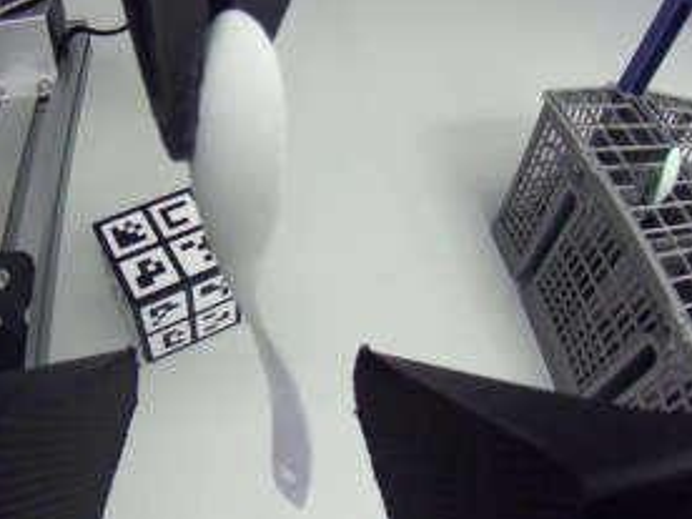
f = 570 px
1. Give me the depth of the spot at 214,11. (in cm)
7.9
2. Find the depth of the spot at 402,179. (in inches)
16.5
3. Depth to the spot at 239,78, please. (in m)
0.076
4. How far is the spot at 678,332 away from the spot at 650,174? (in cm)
10.2
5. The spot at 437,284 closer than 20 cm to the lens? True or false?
False.
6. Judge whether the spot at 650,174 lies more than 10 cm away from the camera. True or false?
True.
